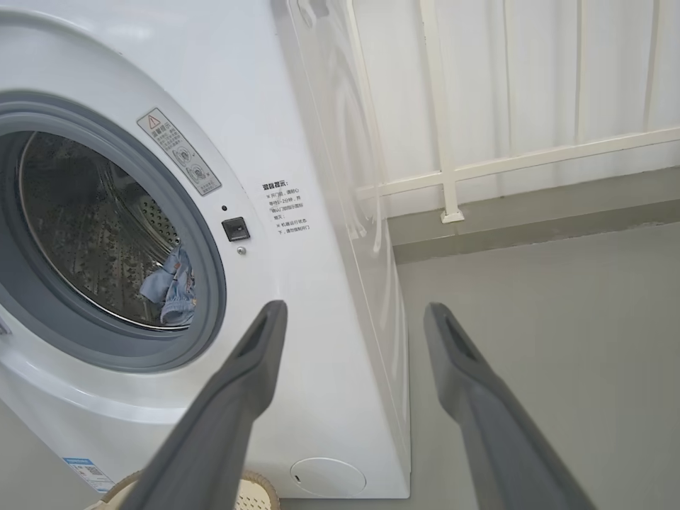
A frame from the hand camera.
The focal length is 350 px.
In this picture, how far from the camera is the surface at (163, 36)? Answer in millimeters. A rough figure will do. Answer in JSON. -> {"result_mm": 235}
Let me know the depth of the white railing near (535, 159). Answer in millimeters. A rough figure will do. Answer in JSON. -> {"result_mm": 880}
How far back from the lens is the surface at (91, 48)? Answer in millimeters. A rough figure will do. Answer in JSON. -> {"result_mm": 260}
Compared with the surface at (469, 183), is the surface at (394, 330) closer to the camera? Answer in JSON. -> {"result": true}
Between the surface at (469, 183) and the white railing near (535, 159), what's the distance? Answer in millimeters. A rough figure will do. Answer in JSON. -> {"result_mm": 177}
